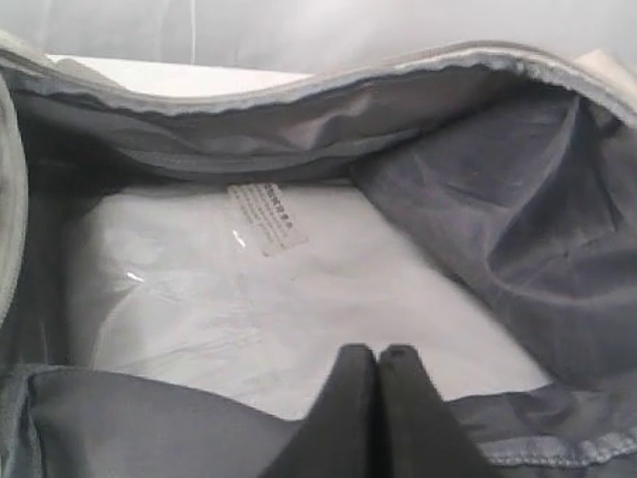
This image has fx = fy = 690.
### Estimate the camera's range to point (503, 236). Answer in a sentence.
The camera is 0.354m from point (503, 236).

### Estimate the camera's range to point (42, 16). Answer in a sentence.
The camera is 0.735m from point (42, 16).

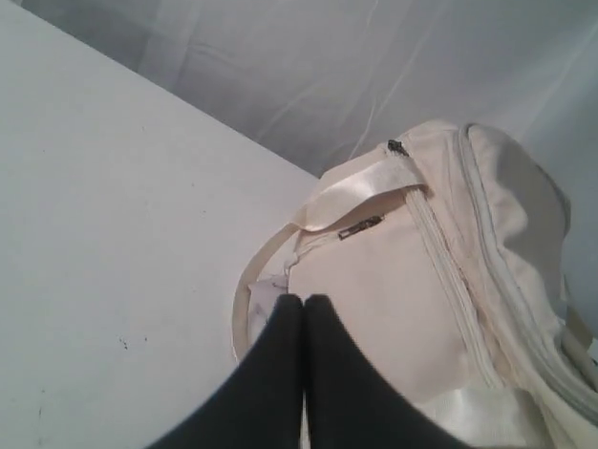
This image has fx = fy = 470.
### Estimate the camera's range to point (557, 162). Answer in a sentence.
The camera is 0.758m from point (557, 162).

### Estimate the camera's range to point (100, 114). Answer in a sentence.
The camera is 0.542m from point (100, 114).

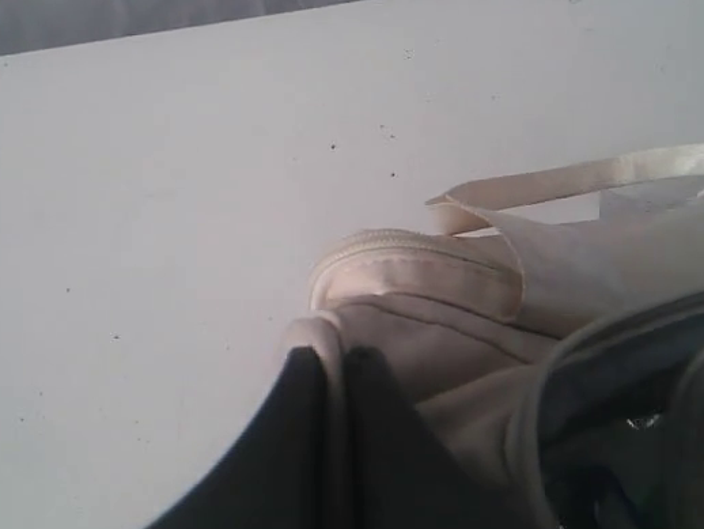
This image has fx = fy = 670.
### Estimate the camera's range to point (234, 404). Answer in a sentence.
The camera is 0.373m from point (234, 404).

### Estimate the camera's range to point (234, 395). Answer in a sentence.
The camera is 0.376m from point (234, 395).

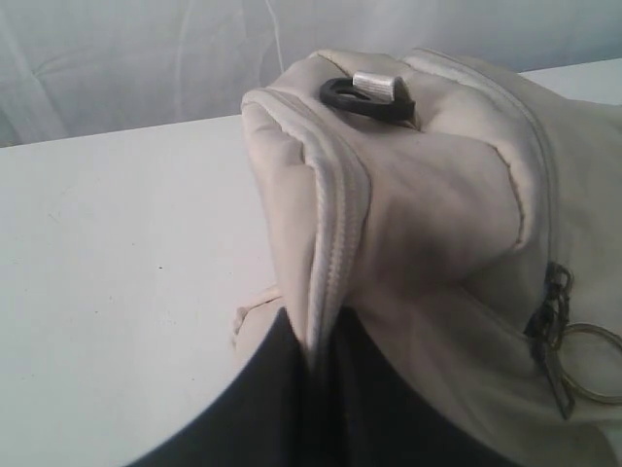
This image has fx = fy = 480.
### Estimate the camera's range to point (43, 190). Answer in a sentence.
The camera is 0.551m from point (43, 190).

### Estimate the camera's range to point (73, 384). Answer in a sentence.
The camera is 0.357m from point (73, 384).

